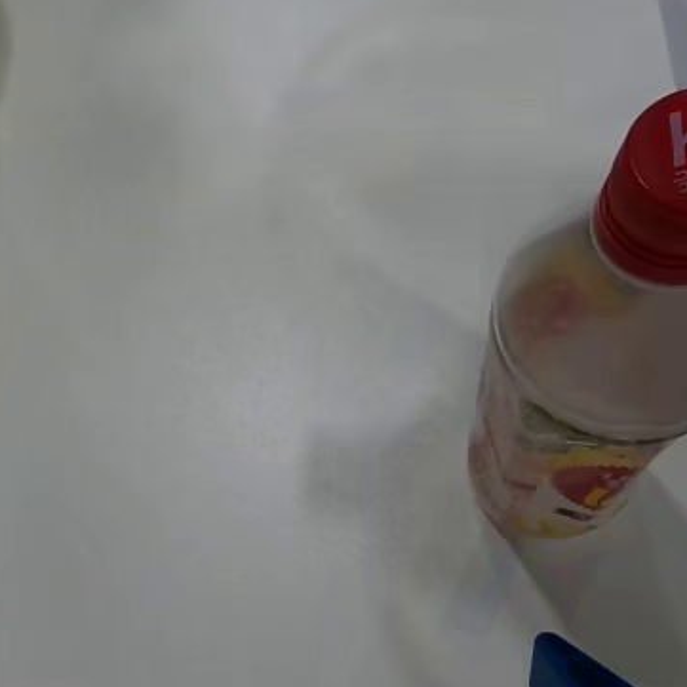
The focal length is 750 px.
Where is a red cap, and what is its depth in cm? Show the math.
Position in the image: (661, 204)
Edge pixels: (656, 103), (656, 282)
Apparent size = 282 - 103 = 179 px
Physical size: about 3.4 cm
Depth = focal length * physical size / apparent size = 750 * 3.4 / 179 = 14.2 cm
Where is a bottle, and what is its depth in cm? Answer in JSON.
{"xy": [587, 356], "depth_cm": 17.7}
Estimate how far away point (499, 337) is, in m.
0.199
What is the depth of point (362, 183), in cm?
39.4
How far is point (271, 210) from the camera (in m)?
0.400
